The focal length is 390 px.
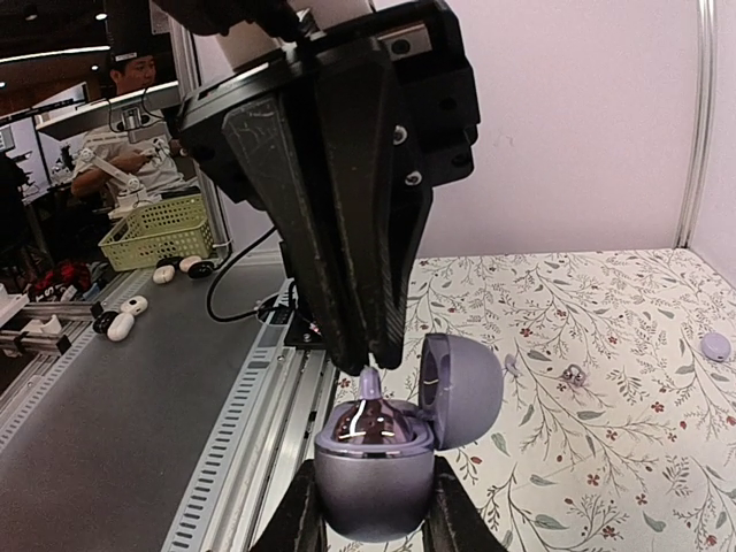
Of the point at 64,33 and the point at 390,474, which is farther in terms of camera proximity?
the point at 64,33

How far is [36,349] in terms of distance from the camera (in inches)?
21.61

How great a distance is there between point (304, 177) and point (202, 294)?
651 mm

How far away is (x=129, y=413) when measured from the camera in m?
0.425

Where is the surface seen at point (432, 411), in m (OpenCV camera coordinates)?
(0.015, 0.033, 0.090)

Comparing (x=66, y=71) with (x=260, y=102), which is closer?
(x=260, y=102)

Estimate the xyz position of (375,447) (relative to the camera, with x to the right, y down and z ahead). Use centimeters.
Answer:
(0.1, 3.8, 7.9)

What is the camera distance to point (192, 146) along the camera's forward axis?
0.381 feet

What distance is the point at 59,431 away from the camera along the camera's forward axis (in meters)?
0.387

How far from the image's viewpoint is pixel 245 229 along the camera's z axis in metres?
0.783

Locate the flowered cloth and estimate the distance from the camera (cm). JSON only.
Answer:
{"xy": [598, 450], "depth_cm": 32.3}

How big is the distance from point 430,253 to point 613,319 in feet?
1.250

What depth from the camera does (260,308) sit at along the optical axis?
0.615m

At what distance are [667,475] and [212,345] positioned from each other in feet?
1.967

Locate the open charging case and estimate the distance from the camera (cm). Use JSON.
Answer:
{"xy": [374, 466], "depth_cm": 7.6}

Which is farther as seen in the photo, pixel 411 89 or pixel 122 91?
pixel 122 91

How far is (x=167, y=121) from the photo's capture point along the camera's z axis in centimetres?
76.9

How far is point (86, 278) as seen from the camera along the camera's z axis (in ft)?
3.677

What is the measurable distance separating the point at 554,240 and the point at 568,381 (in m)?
0.404
